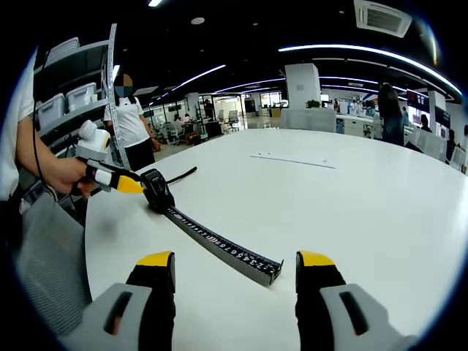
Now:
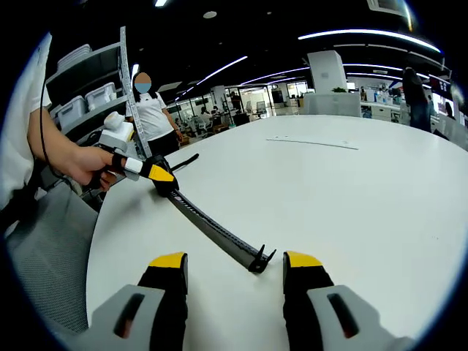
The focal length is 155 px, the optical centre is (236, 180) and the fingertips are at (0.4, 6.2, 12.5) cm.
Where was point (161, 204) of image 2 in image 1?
[159, 221]
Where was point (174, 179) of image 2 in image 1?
[170, 195]
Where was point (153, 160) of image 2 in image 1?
[150, 176]
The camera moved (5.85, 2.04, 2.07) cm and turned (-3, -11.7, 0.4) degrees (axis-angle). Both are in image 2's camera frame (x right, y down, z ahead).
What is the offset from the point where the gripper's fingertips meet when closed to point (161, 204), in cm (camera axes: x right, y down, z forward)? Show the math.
Match in image 1: (159, 221)
Lens distortion: large, but it has little effect on this depth
Without the rotation = (159, 221) rotated by (3, 11.7, -0.4) degrees = (196, 210)
Shift in x = 196 − 161 = 35 px
Pixels from centre = 196 − 236 = -40 px
Depth = (focal length × move right − pixels from centre × move ahead) / shift = (155 × 5.85 − (-40) × 2.07) / 35 = (906.75 − (-82.8)) / 35 = 989.55 / 35 = 28.3 cm
Right of the camera ≈ -15.0 cm
Down from the camera ≈ 4.9 cm
Offset = (right, down, depth) − fingertips = (-15.0, 4.9, 28.3) − (0.4, 6.2, 12.5) = (-15.4, -1.3, 15.8) cm
Is that point where the fingertips would close? no
